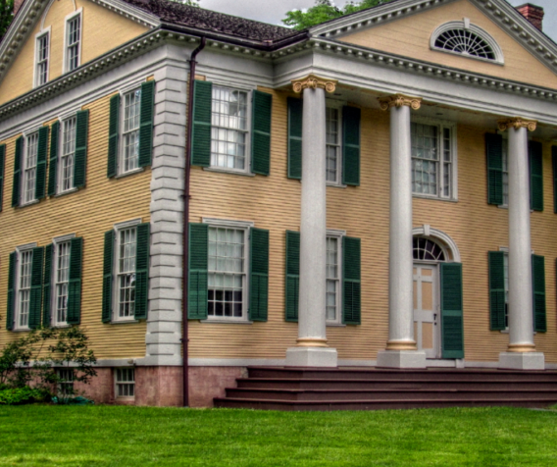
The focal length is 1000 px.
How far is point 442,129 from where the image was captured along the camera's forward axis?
83.1 ft

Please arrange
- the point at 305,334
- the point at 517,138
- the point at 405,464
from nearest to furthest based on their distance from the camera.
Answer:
the point at 405,464 → the point at 305,334 → the point at 517,138

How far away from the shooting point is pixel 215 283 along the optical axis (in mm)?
21168

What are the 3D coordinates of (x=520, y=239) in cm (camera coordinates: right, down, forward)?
(580, 15, 2397)

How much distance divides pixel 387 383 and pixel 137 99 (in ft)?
27.0

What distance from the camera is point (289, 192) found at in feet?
73.7

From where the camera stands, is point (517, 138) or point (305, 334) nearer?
point (305, 334)

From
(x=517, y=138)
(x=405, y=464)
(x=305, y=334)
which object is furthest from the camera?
(x=517, y=138)

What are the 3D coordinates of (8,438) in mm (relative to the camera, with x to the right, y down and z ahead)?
(-3546, 2683, 13354)

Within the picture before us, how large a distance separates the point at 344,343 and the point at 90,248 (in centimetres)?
624

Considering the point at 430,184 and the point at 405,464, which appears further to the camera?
the point at 430,184

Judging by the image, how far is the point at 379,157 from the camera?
2414cm

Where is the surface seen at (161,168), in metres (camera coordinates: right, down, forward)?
(-2.43, -1.35, 20.87)

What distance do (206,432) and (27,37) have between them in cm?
1691

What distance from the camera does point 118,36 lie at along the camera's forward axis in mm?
23166

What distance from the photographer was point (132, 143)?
73.3 ft

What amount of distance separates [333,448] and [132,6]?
512 inches

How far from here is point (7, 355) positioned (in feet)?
76.4

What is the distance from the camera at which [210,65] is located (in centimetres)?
2169

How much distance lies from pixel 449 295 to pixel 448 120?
4.44 m

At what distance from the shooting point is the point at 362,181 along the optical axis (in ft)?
77.8

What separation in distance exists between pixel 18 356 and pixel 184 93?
7.34 meters

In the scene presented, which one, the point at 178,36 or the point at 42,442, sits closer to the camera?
the point at 42,442
